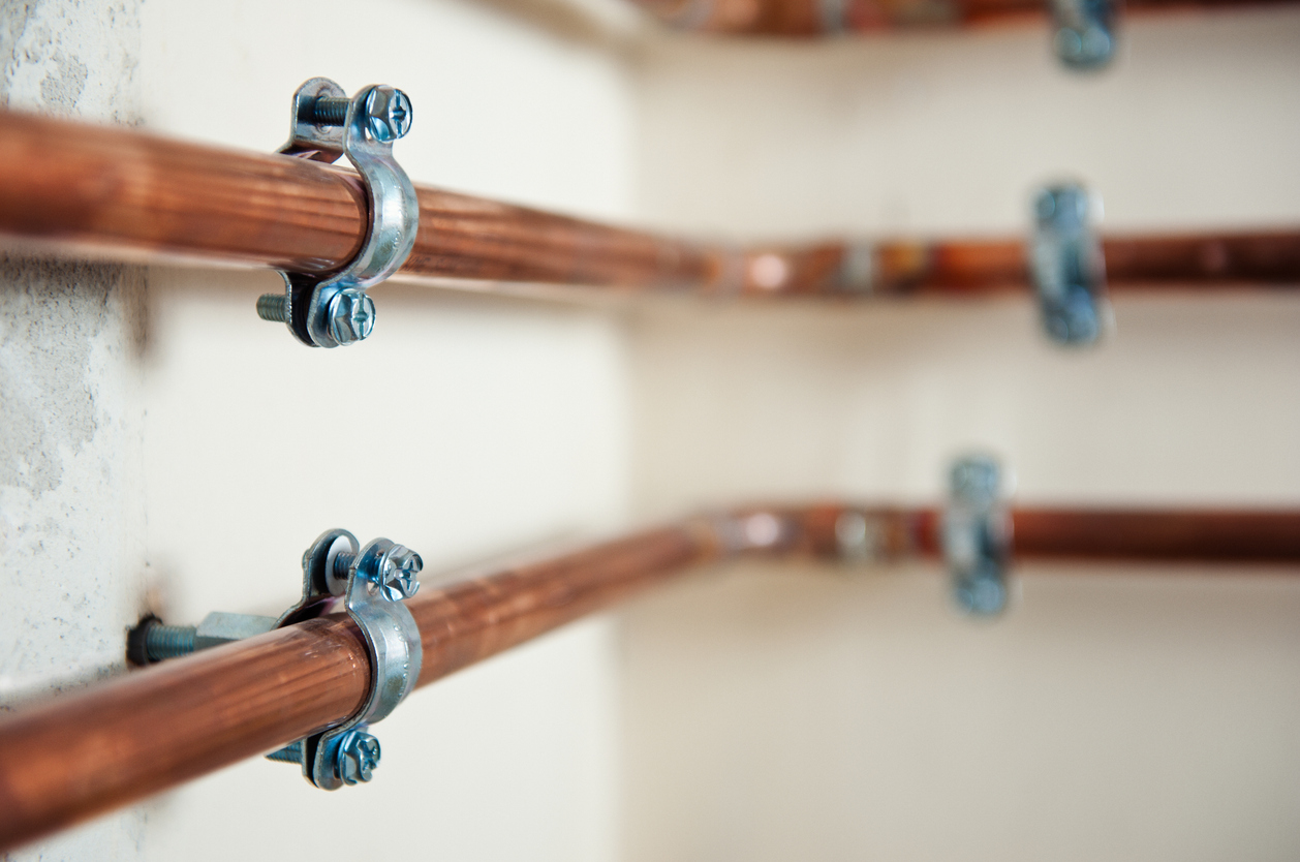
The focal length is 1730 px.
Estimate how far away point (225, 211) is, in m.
0.289
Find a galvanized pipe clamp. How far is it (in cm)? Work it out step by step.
Position in the image: (367, 608)
Edges: (132, 662), (419, 628)
Size in the image = √((419 − 132)² + (662 − 628)²) = 289 px
Actual size ≈ 5.5 cm
Distance from the camera = focal length × actual size ÷ size in the image = 1730 × 5.5 ÷ 289 = 32.9 cm
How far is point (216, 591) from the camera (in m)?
0.358
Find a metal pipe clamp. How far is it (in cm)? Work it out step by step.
Position in the image: (384, 201)
Edges: (333, 346), (364, 89)
Size in the image = √((364 − 333)² + (346 − 89)²) = 259 px
Actual size ≈ 4.8 cm
Distance from the camera = focal length × actual size ÷ size in the image = 1730 × 4.8 ÷ 259 = 32.1 cm
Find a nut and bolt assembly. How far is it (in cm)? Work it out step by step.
Position in the image: (344, 757)
Edges: (268, 755), (378, 757)
Size in the image = √((378 − 268)² + (757 − 755)²) = 110 px
Actual size ≈ 2.1 cm
Distance from the camera = focal length × actual size ÷ size in the image = 1730 × 2.1 ÷ 110 = 33.0 cm
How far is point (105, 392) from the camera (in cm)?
32.8
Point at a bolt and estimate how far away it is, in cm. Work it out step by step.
Position in the image: (374, 109)
Edges: (298, 111), (411, 115)
Size in the image = √((411 − 298)² + (115 − 111)²) = 113 px
Actual size ≈ 2.1 cm
Distance from the camera = focal length × actual size ÷ size in the image = 1730 × 2.1 ÷ 113 = 32.2 cm
